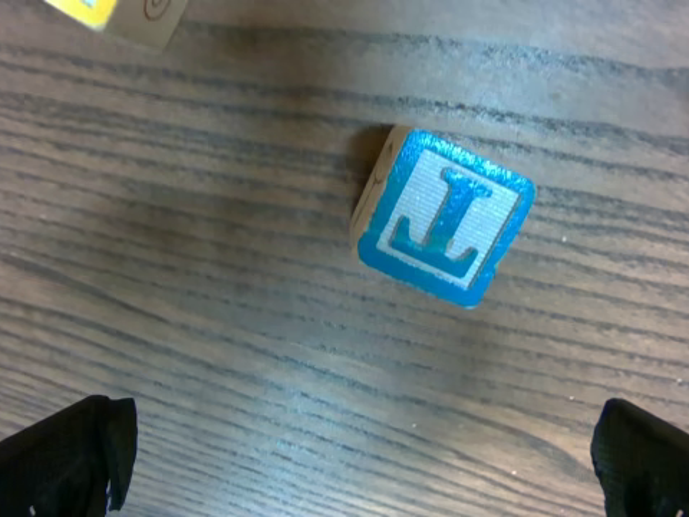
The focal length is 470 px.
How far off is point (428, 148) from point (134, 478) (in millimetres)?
137

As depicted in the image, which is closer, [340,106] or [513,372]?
[340,106]

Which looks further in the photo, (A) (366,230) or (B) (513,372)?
(B) (513,372)

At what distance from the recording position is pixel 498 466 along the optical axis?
0.486 feet

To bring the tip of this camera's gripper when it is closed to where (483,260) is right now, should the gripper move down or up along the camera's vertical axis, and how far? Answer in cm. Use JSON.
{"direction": "up", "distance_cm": 3.4}

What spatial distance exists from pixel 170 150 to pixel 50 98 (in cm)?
3.2

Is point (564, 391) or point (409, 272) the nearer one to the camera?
point (409, 272)

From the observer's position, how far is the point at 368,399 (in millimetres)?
141

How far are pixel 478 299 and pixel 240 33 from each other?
8.4 centimetres

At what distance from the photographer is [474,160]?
9.2 centimetres

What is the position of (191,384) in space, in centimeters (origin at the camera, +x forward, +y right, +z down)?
(13.9, -4.6, 3.8)

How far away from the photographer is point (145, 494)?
15.1 cm

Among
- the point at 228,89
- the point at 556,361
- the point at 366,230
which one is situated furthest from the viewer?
the point at 556,361

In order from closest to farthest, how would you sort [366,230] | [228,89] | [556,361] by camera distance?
[366,230] < [228,89] < [556,361]

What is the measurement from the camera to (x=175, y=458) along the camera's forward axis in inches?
5.78

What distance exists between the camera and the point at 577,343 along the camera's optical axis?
13.6cm

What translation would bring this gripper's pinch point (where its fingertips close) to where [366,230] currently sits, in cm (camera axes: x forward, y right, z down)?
(0.1, 0.5, -4.0)

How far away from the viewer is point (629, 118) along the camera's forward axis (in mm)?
118

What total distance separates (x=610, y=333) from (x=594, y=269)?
2.1 centimetres

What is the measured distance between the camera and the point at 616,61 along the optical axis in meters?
0.114

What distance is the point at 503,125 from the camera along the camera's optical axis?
11.9 centimetres

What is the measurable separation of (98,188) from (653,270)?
6.05 inches

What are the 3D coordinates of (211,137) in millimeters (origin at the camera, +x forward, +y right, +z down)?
(119, -34, -31)

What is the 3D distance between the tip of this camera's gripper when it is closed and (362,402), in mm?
47

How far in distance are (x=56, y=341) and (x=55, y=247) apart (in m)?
0.029

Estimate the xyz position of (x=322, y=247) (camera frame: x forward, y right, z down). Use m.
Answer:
(0.128, -0.006, -0.003)

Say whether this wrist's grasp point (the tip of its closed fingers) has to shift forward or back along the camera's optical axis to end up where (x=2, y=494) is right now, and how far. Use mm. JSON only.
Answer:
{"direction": "back", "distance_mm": 31}
